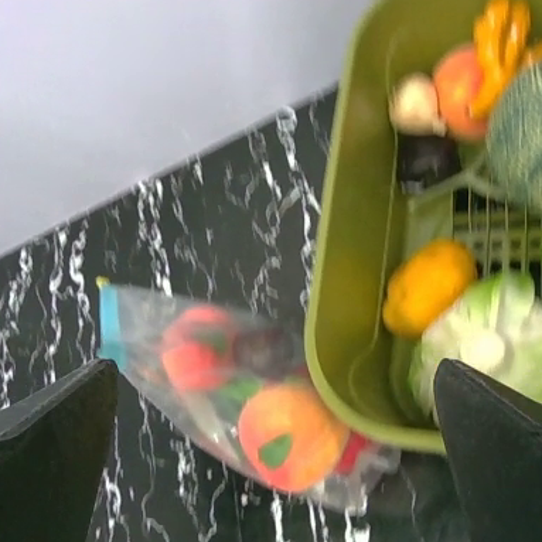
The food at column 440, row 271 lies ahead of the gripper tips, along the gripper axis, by 0.222 m.
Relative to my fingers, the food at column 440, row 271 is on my right.
